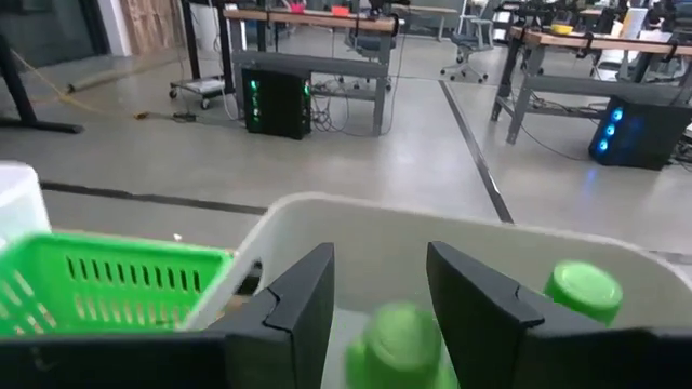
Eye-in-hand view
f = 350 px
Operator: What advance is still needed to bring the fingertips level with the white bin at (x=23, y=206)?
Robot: 7.2 cm forward.
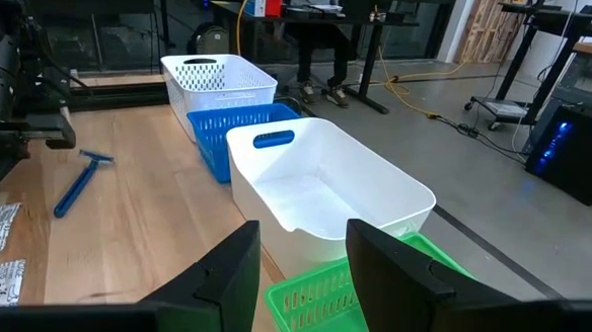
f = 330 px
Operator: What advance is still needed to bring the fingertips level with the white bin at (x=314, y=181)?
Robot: 31.0 cm forward.
